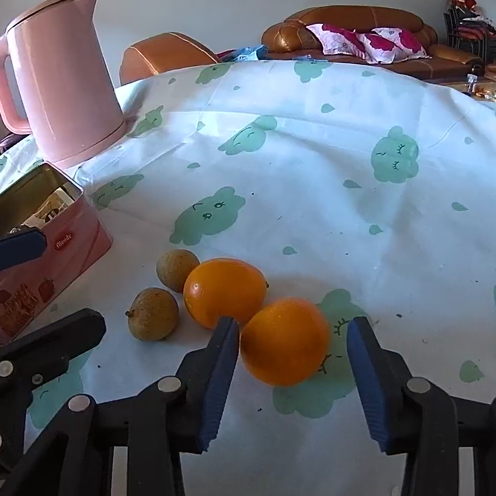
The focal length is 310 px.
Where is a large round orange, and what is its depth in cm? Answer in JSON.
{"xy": [282, 344], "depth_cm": 11.3}
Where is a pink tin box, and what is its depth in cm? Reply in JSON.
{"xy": [76, 239], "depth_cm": 17.7}
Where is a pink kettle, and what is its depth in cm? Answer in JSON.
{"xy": [65, 127], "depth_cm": 29.7}
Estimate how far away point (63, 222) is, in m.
0.165
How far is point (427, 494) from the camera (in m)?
0.040
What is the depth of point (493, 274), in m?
0.161
